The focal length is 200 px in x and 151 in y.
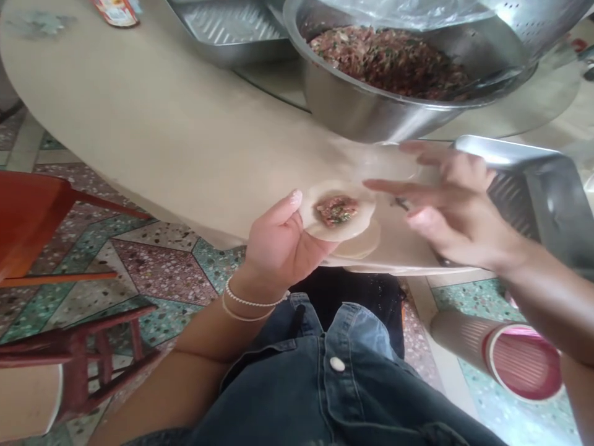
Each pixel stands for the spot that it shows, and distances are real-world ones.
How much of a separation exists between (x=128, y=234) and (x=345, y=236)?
118.2cm

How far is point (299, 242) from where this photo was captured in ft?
0.606

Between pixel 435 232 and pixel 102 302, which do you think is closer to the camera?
pixel 435 232

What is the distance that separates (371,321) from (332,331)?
0.298 ft

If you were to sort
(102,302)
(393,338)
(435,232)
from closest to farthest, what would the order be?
(435,232), (393,338), (102,302)

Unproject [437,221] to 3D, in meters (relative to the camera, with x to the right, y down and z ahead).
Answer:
(0.092, -0.001, 0.122)

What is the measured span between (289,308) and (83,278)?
1.136 metres

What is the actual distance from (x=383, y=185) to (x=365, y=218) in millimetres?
46

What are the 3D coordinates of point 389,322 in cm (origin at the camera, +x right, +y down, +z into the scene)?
(18.8, 26.5, 38.7)

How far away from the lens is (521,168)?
304mm

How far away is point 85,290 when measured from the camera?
920 millimetres

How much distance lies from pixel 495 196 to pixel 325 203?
1.019 feet

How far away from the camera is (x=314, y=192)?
0.190 metres

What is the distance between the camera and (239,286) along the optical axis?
175 mm

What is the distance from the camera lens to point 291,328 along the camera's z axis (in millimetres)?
312

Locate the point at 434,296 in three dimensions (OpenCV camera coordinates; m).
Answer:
(0.717, 0.505, 0.981)

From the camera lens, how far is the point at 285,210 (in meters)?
0.164

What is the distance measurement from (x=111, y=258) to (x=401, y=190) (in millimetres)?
1268

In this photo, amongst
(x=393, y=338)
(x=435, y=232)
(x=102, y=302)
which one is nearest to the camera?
(x=435, y=232)

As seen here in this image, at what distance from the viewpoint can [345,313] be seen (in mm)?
345

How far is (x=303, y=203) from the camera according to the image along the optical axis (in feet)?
0.613
